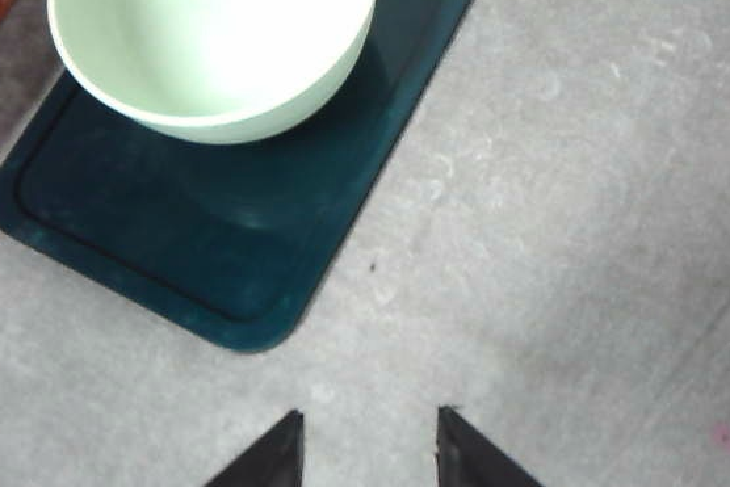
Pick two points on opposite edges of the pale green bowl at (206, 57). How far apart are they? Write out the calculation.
True size ~ 11.2 cm
Edges: (62, 57), (357, 57)
Apparent size = 357 - 62 = 295 px
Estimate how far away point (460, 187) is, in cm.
27.0
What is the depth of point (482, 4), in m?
0.289
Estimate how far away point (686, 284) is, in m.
0.252
